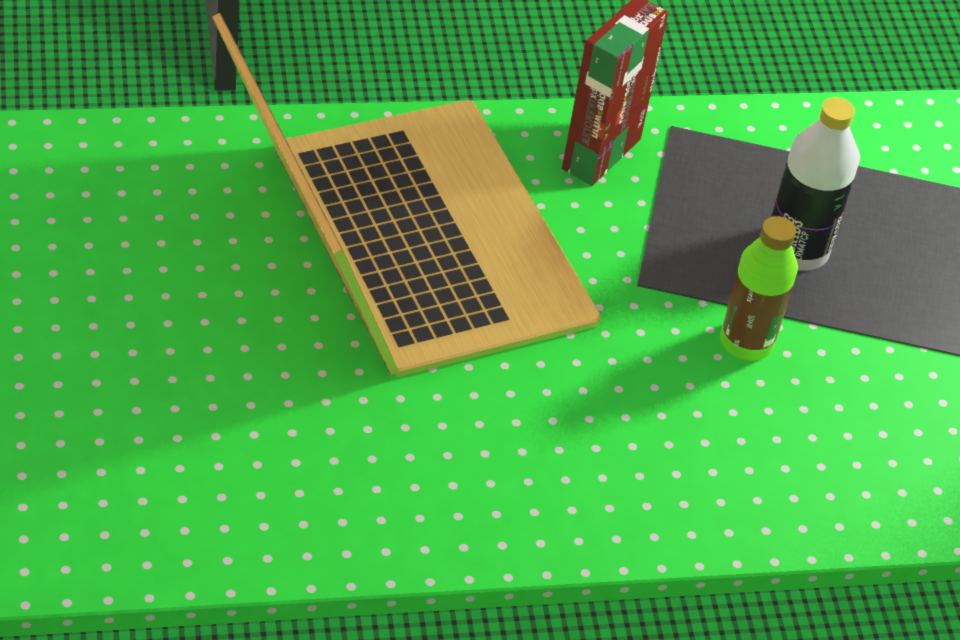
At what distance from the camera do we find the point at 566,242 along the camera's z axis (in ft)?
7.614

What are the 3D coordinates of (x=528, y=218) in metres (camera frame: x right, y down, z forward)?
(0.047, -0.098, 2.320)

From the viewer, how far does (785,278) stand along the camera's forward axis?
7.111 feet

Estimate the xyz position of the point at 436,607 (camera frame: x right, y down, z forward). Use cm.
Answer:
(-3.7, 24.4, 204.4)

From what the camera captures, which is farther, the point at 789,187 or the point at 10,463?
the point at 789,187

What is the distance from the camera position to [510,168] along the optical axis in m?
2.363

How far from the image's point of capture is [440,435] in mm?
2143

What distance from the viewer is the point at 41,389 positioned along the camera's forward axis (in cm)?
212.9

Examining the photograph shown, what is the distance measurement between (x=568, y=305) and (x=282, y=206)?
29.6 centimetres

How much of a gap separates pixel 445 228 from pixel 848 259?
0.396 m

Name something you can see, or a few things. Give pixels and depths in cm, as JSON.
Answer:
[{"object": "bottle", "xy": [819, 182], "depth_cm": 223.8}, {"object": "laptop", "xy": [430, 233], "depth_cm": 229.1}]

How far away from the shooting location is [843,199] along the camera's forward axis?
2.267 meters

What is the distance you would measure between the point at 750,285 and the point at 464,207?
0.307 m

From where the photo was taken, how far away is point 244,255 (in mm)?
2264

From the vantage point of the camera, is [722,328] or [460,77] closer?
[722,328]

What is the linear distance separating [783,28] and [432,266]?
5.665ft

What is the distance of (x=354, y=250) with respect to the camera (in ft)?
7.432

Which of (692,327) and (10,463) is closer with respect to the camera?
(10,463)
